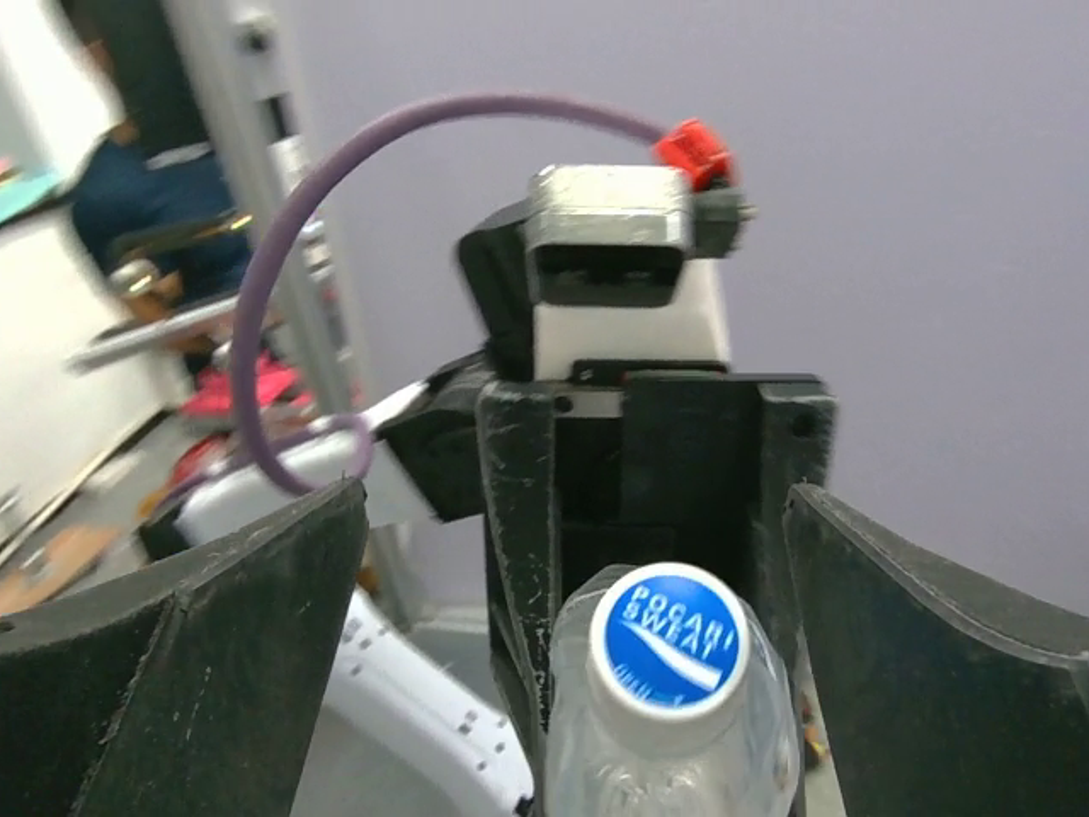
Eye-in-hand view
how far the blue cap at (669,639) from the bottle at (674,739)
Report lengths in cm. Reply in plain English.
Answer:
It's about 1.7 cm.
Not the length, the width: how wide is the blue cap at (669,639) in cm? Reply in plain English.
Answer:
Approximately 2.8 cm.
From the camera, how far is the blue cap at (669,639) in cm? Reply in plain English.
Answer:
Approximately 13.2 cm.
